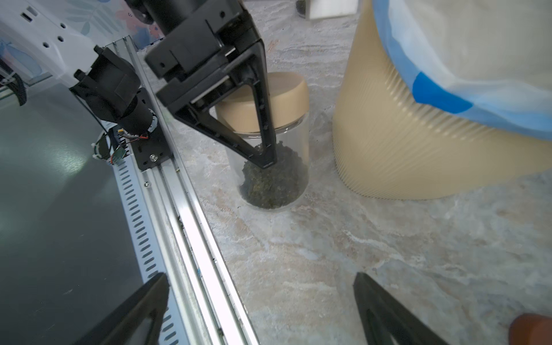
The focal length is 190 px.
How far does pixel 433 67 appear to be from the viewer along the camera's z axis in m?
0.110

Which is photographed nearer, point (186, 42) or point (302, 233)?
point (186, 42)

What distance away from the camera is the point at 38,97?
0.486m

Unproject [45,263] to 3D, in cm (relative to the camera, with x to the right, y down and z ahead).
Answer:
(-38.1, 14.8, 33.6)

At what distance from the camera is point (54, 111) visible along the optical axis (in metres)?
0.464

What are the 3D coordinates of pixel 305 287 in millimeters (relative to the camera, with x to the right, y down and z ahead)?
(63, 163, 293)

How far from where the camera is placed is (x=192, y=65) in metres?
0.117

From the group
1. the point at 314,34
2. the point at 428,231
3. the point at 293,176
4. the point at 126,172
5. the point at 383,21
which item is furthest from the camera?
the point at 314,34

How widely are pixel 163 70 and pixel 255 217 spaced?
26.0 centimetres

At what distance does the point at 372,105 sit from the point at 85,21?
701mm

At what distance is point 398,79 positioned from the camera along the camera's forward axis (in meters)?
0.161

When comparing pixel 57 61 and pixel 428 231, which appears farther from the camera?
pixel 428 231

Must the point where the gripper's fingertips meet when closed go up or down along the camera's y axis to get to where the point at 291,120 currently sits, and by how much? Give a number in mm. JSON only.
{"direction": "up", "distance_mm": 90}

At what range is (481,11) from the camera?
0.089 meters

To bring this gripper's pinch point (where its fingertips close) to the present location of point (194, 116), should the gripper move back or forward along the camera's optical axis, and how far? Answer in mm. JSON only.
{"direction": "forward", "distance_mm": 36}

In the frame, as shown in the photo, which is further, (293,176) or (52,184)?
(52,184)

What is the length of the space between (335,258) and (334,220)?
0.055 meters

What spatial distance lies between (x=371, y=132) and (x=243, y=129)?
15.3cm

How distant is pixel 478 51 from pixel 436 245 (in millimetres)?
308

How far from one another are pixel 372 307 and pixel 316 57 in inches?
19.48

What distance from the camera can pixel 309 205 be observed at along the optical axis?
33.7cm

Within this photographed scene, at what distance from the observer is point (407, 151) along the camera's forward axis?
18.9 centimetres

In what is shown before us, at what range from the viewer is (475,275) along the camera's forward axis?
11.06 inches

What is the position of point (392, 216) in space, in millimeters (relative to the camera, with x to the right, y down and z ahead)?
(213, 68, 319)

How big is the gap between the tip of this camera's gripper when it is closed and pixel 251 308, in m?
0.240

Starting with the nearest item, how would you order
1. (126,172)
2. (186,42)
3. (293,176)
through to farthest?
(186,42) < (293,176) < (126,172)

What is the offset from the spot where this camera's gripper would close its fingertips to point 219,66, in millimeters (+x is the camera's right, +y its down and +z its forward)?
(-28, -111, 22)
